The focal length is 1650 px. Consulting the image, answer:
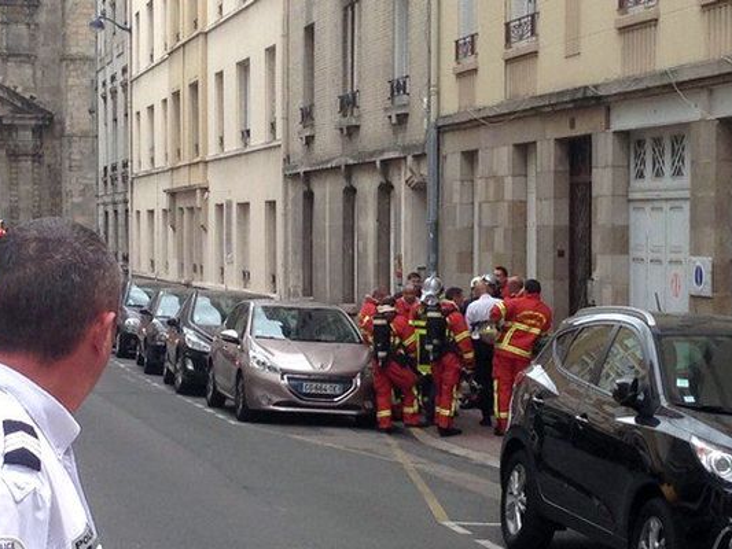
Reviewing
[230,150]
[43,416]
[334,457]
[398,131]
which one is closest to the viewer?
[43,416]

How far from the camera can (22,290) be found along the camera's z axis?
8.61ft

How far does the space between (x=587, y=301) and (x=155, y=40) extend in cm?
3378

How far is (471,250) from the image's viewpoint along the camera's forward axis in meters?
24.4

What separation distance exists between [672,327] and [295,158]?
83.6 ft

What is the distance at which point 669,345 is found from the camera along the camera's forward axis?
9.10 metres

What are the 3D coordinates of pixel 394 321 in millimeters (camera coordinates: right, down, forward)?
(327, 537, 18702)

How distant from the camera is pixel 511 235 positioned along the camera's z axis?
2260 centimetres

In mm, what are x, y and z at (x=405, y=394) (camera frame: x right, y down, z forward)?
(455, 1374, 18857)

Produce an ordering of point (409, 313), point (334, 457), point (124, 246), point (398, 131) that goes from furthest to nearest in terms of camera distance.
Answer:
point (124, 246)
point (398, 131)
point (409, 313)
point (334, 457)

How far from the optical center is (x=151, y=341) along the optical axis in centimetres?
2824

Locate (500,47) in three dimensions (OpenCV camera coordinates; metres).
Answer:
(1.86, -3.14, 22.77)

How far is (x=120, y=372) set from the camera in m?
28.6

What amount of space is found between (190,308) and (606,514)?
16.7 m

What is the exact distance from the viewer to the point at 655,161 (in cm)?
1861

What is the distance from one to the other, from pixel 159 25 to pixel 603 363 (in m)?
43.2

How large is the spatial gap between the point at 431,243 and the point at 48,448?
2279cm

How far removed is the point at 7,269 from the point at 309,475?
11658mm

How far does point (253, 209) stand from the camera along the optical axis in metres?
38.9

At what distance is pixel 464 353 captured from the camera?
1806cm

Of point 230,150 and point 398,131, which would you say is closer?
point 398,131

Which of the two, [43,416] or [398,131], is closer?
[43,416]
